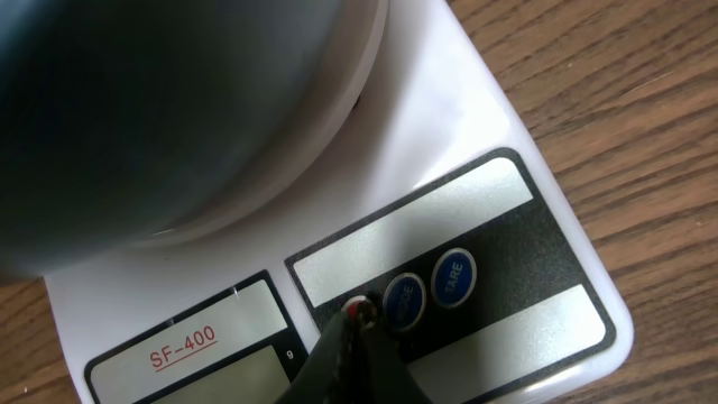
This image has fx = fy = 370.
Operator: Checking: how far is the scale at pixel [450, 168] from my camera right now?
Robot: 9.4 cm
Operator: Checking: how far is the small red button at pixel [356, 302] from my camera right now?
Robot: 9.7 cm
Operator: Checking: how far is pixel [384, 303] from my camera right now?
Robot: 9.6 cm
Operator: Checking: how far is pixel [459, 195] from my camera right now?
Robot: 9.4 cm
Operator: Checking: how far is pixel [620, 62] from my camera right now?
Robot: 10.9 cm
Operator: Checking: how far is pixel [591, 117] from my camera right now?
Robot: 10.9 cm
